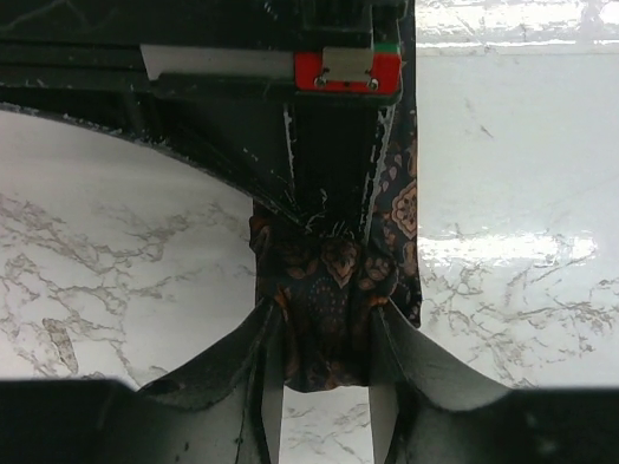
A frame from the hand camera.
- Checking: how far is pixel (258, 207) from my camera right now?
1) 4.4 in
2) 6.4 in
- 2
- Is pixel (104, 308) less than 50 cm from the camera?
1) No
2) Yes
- 2
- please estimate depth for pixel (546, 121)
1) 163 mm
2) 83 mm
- 1
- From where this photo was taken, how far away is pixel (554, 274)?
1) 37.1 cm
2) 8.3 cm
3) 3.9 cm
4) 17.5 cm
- 4
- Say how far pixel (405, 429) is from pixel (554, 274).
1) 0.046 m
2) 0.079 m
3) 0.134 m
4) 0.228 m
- 3
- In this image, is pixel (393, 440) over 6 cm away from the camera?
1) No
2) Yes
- 2
